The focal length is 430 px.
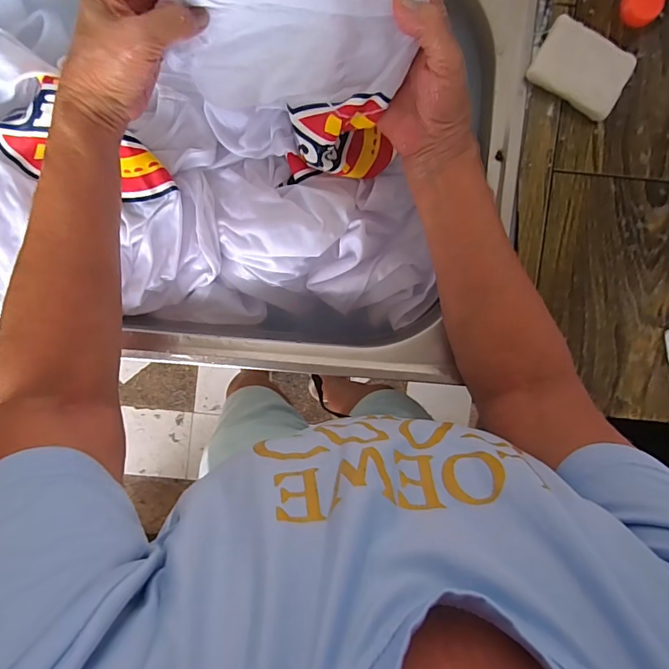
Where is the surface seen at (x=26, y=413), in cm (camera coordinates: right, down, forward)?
(-18.7, 4.7, 26.6)

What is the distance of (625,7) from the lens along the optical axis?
0.356 m

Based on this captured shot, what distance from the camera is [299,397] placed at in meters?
1.258

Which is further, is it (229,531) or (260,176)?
(260,176)

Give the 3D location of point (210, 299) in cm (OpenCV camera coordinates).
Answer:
(-12.0, -3.5, 41.6)

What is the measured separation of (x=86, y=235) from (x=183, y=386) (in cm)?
99.0

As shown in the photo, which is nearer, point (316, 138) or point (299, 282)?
point (316, 138)

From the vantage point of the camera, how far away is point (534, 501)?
0.212m

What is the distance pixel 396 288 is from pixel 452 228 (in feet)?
0.321

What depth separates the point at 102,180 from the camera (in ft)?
0.981

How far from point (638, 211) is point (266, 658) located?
1.444 ft

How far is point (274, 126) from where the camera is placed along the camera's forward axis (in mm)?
369

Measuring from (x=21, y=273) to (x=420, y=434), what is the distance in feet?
0.917

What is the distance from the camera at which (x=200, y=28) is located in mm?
290

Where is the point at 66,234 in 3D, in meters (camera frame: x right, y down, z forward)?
(-0.179, -0.068, 0.286)

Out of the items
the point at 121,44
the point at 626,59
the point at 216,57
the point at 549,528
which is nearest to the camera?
the point at 549,528

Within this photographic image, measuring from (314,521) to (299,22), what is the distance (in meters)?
0.310

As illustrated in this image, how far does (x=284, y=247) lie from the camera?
0.381 metres

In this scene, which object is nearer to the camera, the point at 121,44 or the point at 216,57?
the point at 121,44

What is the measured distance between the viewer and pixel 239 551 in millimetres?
200

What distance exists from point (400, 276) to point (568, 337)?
0.167 metres

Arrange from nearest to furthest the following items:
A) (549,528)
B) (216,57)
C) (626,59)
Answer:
(549,528), (216,57), (626,59)

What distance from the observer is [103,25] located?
0.256 metres
